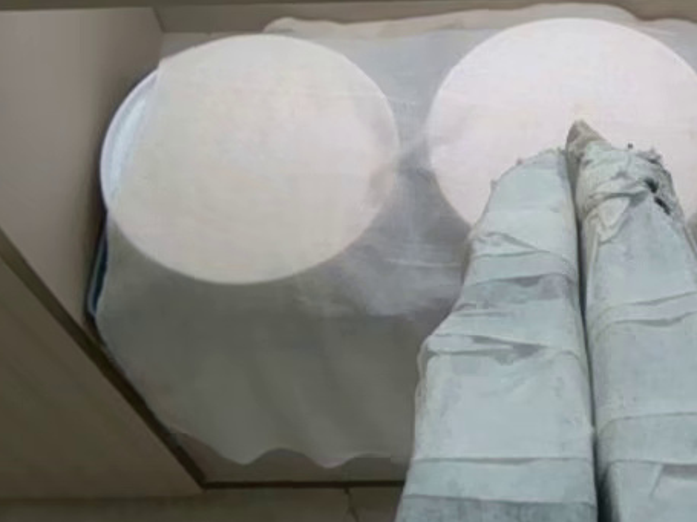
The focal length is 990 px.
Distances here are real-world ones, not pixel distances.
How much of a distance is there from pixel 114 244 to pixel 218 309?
98mm

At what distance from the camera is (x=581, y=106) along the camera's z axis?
809mm

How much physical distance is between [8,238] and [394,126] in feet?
1.03

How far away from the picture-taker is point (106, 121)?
2.860ft

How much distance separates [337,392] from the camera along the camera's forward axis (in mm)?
879

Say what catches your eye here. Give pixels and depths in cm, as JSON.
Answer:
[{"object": "white cloth", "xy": [408, 256], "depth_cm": 79.0}]

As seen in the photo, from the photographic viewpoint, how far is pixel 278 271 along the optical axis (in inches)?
30.88

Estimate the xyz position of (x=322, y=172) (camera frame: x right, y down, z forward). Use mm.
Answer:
(-19, -74, 824)

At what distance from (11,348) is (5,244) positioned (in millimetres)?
157

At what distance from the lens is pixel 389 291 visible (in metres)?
0.78

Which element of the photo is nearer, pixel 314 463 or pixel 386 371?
pixel 386 371

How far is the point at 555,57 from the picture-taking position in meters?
0.84

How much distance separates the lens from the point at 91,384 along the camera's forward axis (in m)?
0.88

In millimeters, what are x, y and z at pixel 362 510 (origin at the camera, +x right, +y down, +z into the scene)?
(20, 291, 1162)

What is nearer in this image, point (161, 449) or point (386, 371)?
point (386, 371)

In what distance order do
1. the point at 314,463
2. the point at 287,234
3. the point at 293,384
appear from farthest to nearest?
the point at 314,463
the point at 293,384
the point at 287,234

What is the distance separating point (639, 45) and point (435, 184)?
228 millimetres

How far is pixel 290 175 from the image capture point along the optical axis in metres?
0.82
